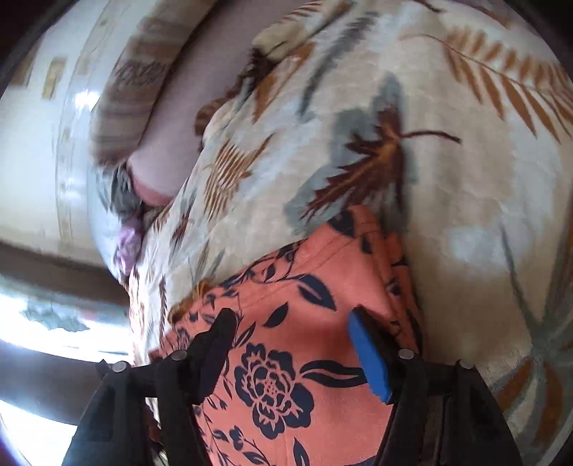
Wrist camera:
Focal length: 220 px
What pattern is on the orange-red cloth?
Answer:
Dark flowers and leaves
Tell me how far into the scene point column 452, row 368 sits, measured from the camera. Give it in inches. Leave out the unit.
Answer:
2.5
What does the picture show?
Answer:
A gripper's dark fingers are over an orange-red cloth with a dark floral print, lying on leaf-patterned bedding.
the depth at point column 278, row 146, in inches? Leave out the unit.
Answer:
8.6
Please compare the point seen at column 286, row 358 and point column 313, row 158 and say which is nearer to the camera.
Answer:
point seen at column 286, row 358
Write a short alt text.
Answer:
Gripper reaching for a floral cloth on a leaf-print bedspread.
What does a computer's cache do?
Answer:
It keeps frequently used data close at hand so it can be accessed faster.
